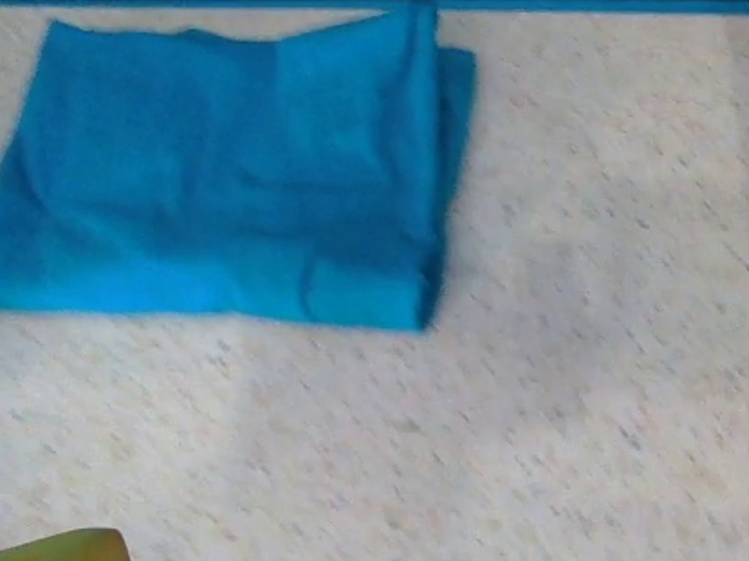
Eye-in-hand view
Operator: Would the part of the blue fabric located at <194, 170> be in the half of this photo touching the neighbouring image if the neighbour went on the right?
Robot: No
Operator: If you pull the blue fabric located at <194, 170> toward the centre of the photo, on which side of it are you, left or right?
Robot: Right
